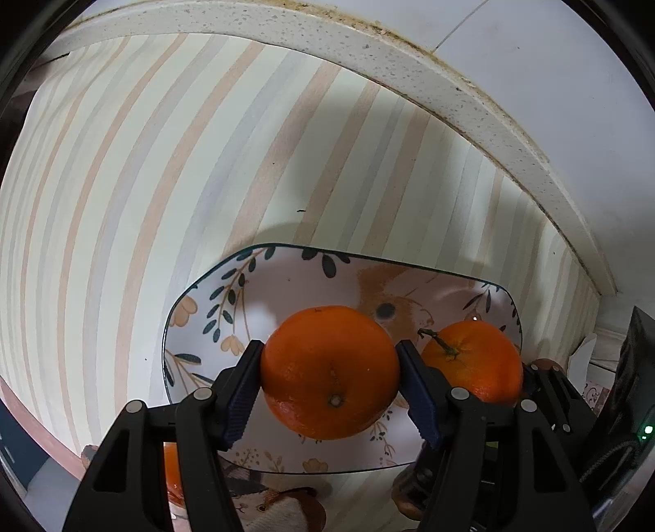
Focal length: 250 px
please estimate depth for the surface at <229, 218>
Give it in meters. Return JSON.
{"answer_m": 0.144}
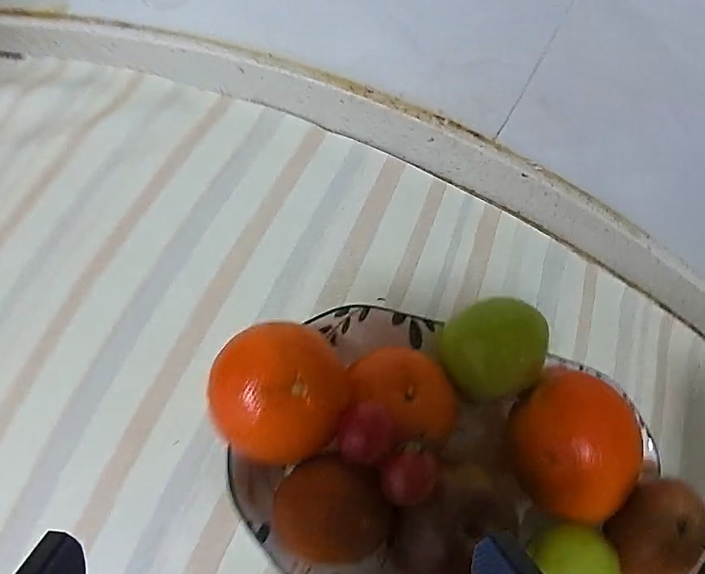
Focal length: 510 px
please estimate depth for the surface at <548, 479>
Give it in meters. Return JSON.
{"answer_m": 0.232}
